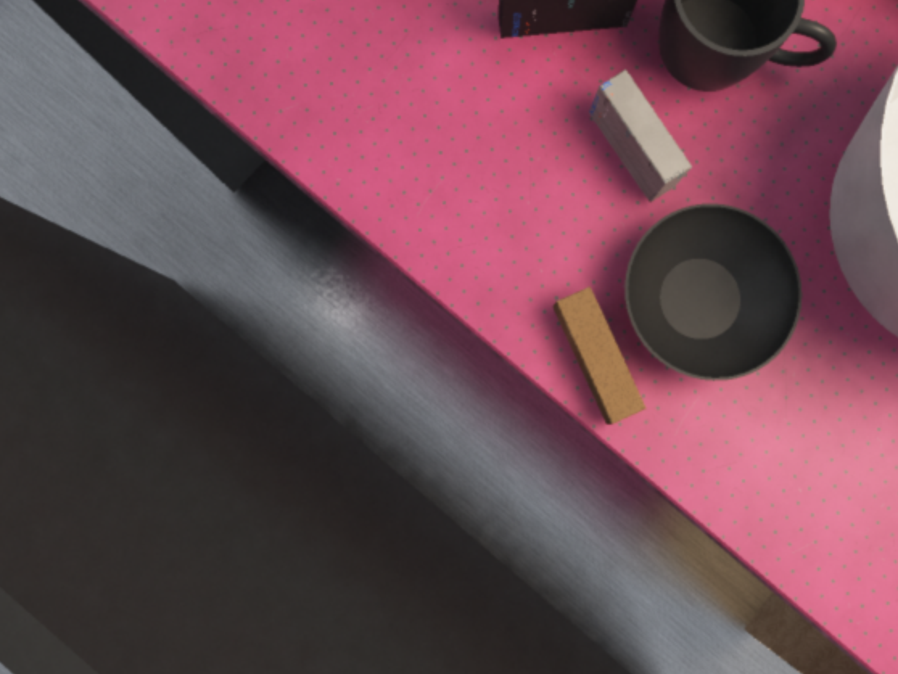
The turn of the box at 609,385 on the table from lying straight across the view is 66 deg.
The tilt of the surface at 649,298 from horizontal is 39 deg.
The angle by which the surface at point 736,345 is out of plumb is 50 deg.
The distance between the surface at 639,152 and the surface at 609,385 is 15 centimeters.
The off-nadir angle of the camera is 7 deg.
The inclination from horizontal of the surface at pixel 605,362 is 0 deg.
